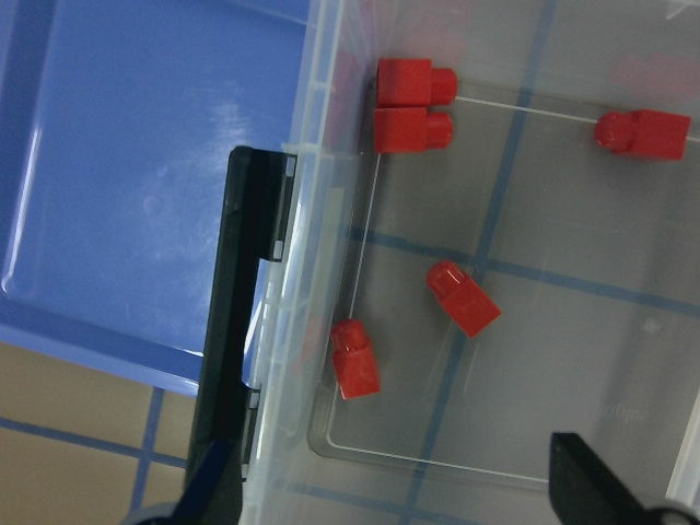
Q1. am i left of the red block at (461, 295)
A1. Yes

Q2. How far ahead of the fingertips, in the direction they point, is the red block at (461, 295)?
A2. Something like 0.211 m.

